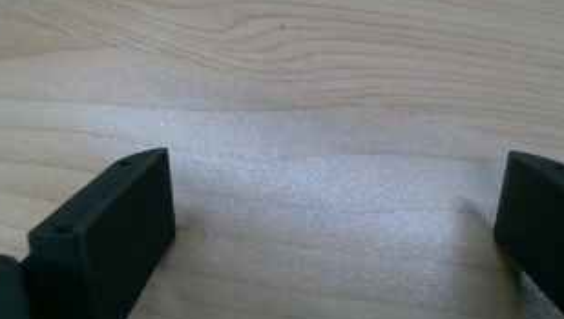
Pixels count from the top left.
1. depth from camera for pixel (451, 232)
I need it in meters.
0.122
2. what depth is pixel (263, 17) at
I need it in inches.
6.5
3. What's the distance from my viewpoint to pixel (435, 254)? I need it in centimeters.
11.9
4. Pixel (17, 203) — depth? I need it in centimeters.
13.3
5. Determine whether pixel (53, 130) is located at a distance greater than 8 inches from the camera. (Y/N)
N.
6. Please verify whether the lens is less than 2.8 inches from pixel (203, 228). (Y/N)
N.
